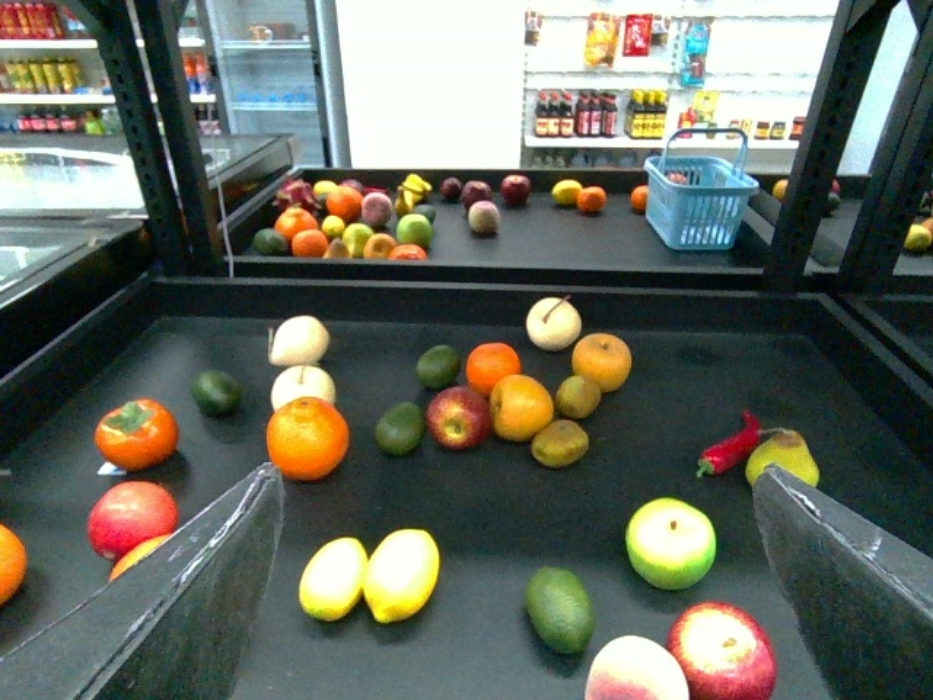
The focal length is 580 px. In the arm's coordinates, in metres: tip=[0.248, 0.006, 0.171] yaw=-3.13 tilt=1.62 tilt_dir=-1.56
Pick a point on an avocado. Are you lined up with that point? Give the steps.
Avocado: pixel (559, 610)
Spot straight below the gripper: below the picture
Error right in the picture ≈ 0.061 m
Error up in the picture ≈ 0.262 m
Picture right, in the arm's axes = (cos(yaw), sin(yaw)) = (cos(-3.13), sin(-3.13)) = (-1.000, -0.012)
Picture up, in the arm's axes = (-sin(yaw), cos(yaw)) = (0.012, -1.000)
Move = error right × picture right + error up × picture up = 0.061 × (-1.000, -0.012) + 0.262 × (0.012, -1.000) = (-0.058, -0.263) m
Target = tip + move = (0.248, 0.006) + (-0.058, -0.263) = (0.190, -0.257) m
Length of the move = √((-0.058)² + (-0.263)²) = 0.269 m
Lined up (within 0.02 m)? 0.269 ≥ 0.02, so no
